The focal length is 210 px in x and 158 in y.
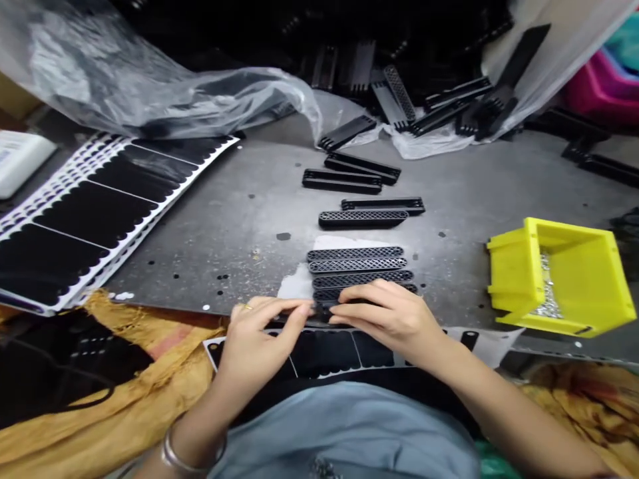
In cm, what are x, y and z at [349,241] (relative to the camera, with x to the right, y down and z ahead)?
(4.7, 0.4, 32.9)

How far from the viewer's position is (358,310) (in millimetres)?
214

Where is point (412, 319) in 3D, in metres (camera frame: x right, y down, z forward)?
(0.085, 0.096, 0.189)

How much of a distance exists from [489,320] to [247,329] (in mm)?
327

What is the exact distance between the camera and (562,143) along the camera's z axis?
42.3 centimetres

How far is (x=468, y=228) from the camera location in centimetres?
34.5

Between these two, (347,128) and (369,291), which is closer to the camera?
(369,291)

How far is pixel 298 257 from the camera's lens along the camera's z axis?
0.318m

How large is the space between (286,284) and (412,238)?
0.218 metres

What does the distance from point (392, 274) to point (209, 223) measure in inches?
11.42

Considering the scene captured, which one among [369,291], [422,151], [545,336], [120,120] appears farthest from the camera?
[422,151]

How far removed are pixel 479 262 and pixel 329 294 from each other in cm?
25.3

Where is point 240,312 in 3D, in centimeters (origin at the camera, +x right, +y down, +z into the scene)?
(-9.6, 11.6, 25.9)

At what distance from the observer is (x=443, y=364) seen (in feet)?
0.646

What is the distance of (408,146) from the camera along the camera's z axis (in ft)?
1.316

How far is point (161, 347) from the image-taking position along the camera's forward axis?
330 millimetres

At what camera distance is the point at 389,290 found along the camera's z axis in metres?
0.218

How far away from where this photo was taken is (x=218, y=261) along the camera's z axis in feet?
1.030

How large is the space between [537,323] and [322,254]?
0.291m

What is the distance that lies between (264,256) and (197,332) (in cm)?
21.2

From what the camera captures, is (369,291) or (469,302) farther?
(469,302)

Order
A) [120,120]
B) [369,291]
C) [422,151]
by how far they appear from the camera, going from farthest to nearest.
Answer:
[422,151] > [120,120] > [369,291]

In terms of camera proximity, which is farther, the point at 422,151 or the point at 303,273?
the point at 422,151
